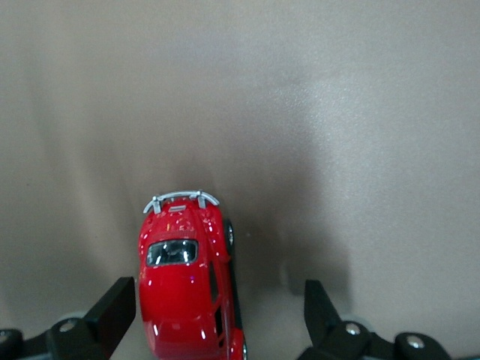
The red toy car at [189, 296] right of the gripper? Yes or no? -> no
